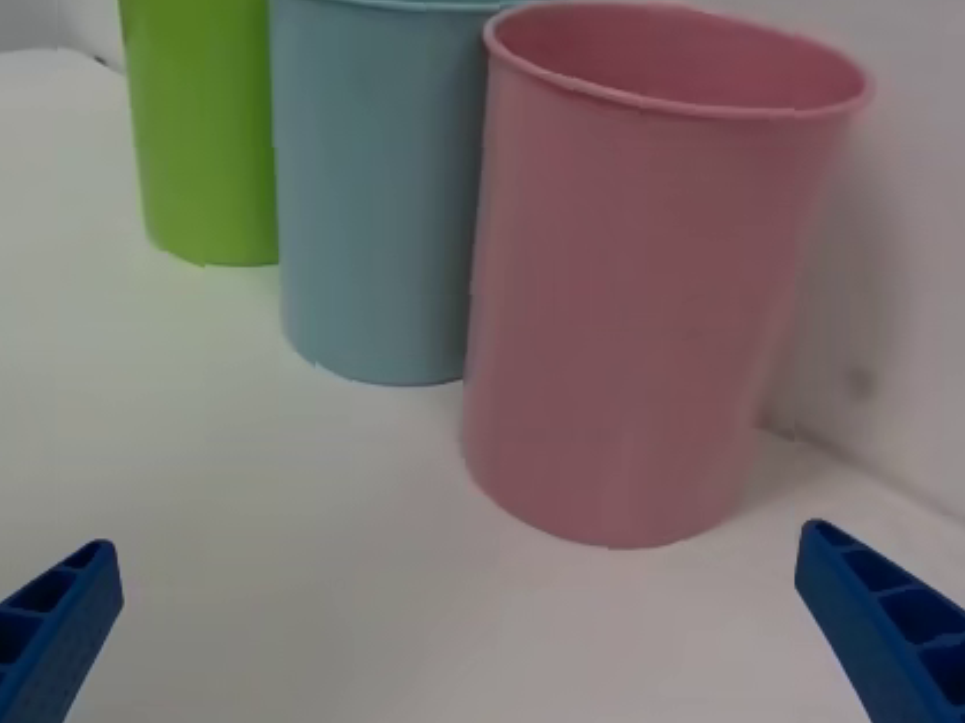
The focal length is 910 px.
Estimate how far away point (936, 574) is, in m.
0.437
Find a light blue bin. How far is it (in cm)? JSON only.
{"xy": [376, 88], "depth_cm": 44.2}
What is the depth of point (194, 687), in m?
0.353
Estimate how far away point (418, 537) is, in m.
0.433
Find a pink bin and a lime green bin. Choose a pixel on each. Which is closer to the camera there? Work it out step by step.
Pink bin: at (641, 219), depth ≈ 34.8 cm
Lime green bin: at (192, 1), depth ≈ 54.5 cm
Depths: 34.8 < 54.5
Closer: pink bin
